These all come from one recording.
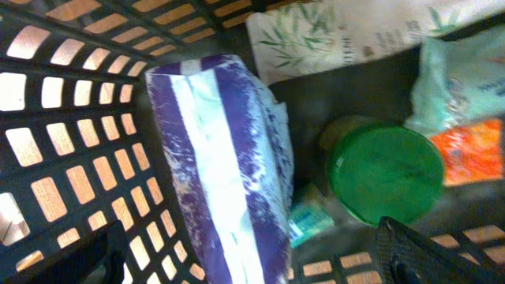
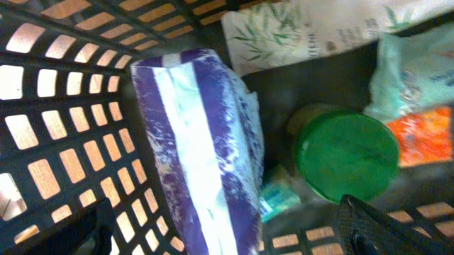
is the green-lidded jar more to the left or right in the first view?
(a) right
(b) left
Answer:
a
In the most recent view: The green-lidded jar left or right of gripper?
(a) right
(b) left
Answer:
a
